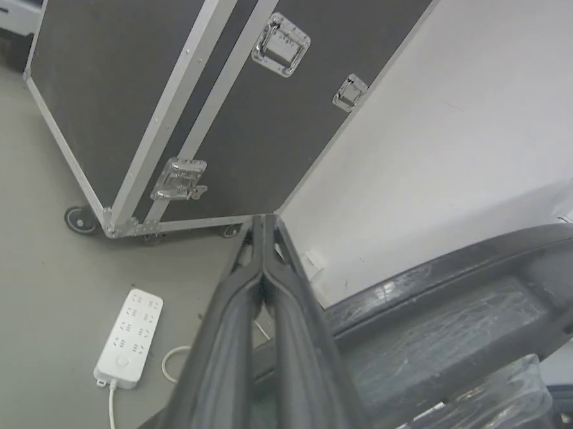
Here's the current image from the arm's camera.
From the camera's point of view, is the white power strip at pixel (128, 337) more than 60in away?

No.

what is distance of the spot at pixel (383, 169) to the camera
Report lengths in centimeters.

105.3cm.

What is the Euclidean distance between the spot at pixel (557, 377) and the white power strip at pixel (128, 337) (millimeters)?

808mm.

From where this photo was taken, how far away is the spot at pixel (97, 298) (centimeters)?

80.4cm.

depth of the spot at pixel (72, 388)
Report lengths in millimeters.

609mm.

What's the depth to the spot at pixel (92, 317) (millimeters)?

754mm.

